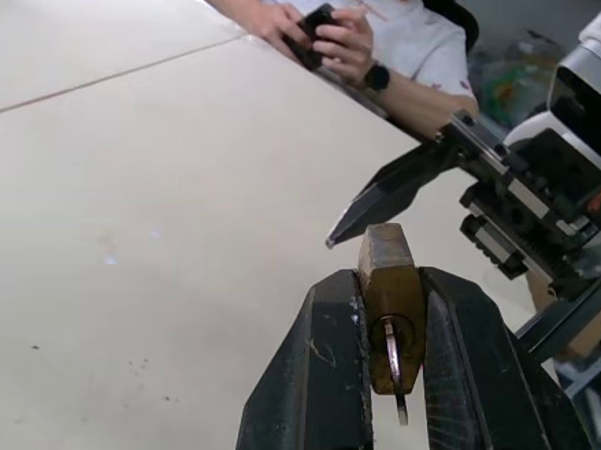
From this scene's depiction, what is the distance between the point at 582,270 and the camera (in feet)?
0.70

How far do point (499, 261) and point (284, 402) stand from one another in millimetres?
177

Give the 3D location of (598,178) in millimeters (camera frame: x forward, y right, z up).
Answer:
(187, 108, 17)

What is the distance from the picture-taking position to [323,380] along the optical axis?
0.07 m

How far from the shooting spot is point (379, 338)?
90 mm

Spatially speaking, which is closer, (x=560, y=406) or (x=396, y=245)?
(x=560, y=406)

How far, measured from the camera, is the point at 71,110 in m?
0.33

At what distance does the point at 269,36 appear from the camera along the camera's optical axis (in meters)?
0.75

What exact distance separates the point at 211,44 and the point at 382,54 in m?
0.46

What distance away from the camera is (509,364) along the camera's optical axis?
0.218 feet

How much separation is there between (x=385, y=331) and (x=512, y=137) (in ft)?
0.49

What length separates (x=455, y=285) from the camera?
87 millimetres

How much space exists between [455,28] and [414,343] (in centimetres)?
95.0

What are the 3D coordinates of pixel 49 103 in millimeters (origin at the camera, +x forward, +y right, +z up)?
(319, -143, 70)

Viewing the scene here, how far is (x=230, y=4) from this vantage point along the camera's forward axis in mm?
843

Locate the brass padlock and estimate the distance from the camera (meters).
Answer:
(390,302), 0.091 meters

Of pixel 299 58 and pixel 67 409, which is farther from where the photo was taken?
pixel 299 58
